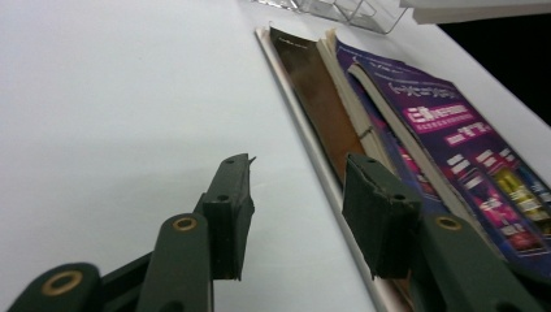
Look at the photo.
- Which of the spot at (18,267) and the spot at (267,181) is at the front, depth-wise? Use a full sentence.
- Between the spot at (267,181) and the spot at (18,267), the nearer to the camera turns out to be the spot at (18,267).
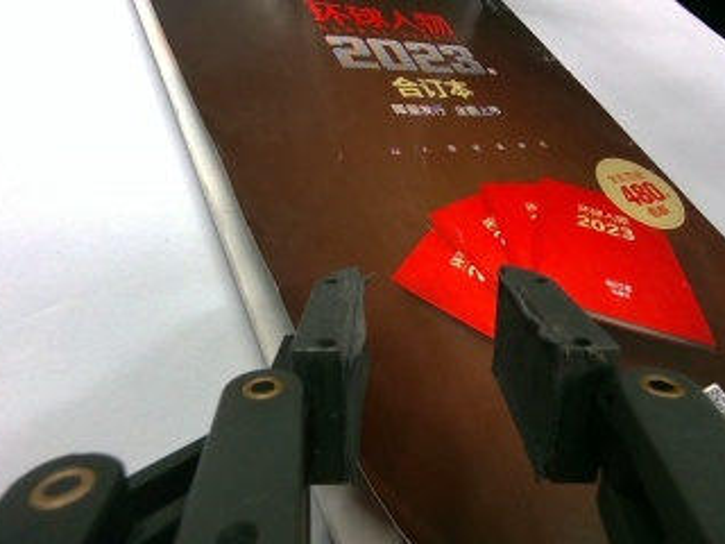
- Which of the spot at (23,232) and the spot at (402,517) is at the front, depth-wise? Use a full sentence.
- Between the spot at (402,517) and the spot at (23,232), the nearer to the camera turns out to be the spot at (402,517).
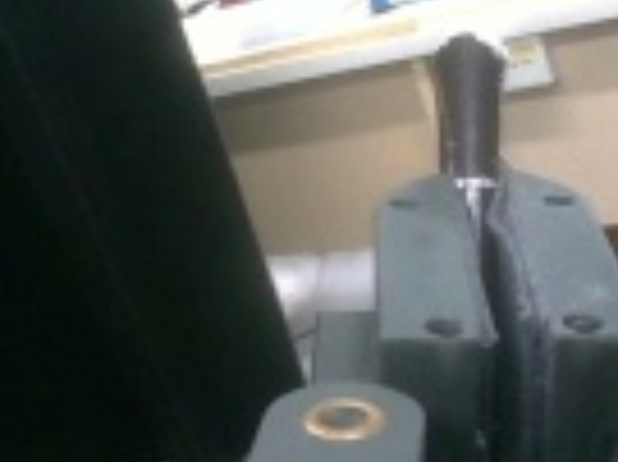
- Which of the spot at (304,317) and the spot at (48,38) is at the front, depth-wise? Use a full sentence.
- Between the spot at (48,38) and the spot at (304,317), the nearer to the camera turns out to be the spot at (48,38).
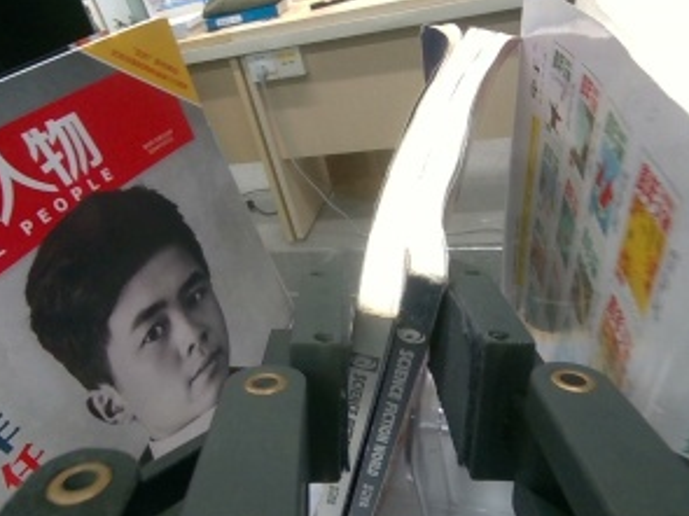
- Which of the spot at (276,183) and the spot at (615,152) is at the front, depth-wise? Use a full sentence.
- Between the spot at (615,152) and the spot at (276,183), the nearer to the camera turns out to be the spot at (615,152).
